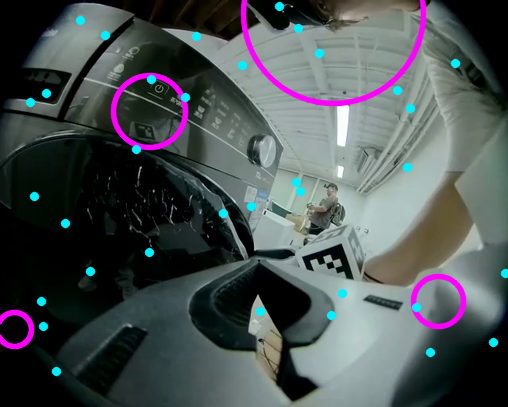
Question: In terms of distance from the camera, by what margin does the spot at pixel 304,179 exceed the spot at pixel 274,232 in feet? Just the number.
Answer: 10.2

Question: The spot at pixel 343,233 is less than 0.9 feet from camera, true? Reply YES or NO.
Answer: YES.

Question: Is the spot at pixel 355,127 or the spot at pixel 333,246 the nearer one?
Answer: spot at pixel 333,246

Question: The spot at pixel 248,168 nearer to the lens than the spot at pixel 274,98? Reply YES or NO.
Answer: YES.

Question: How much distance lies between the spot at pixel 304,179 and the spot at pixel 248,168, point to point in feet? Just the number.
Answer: 18.7

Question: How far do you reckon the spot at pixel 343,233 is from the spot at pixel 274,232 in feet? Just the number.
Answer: 7.2

